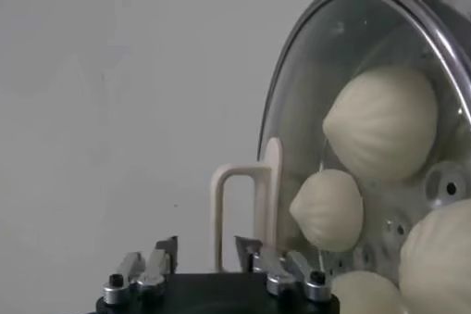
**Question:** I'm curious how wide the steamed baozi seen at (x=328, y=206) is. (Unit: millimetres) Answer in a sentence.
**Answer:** The true width of the steamed baozi seen at (x=328, y=206) is 60 millimetres.

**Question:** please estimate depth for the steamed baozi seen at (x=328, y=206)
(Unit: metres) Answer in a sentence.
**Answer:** Along the camera's viewing axis, the steamed baozi seen at (x=328, y=206) is 0.263 metres out.

